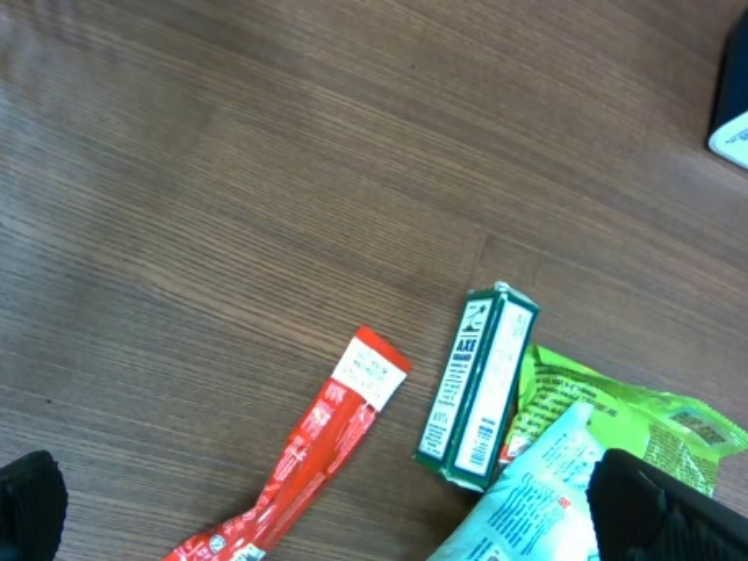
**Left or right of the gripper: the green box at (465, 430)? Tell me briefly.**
Measured against the claw, the green box lies right.

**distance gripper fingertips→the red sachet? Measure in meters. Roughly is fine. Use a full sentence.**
The straight-line distance between the gripper tips and the red sachet is 0.17 m.

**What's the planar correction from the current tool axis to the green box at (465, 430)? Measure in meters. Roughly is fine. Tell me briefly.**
It's 0.06 m right and 0.10 m down.

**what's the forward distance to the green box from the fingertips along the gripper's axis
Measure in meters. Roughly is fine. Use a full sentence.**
The remaining forward travel before the fingers are even with the green box is 0.12 m.

